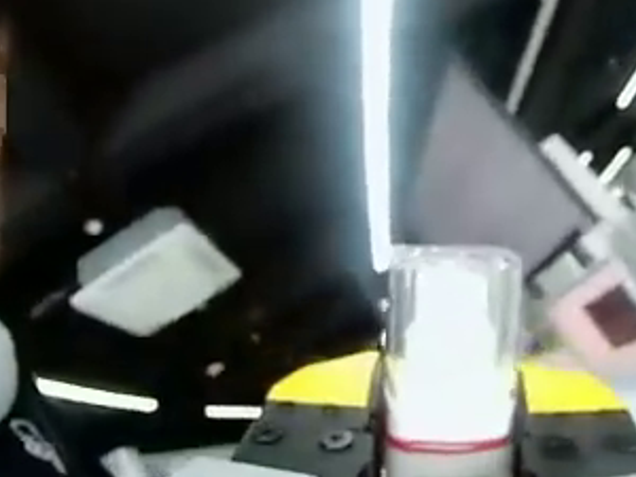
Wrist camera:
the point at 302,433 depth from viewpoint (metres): 0.08
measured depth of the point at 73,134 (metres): 2.06
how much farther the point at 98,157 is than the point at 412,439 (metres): 2.16
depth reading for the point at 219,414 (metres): 5.83
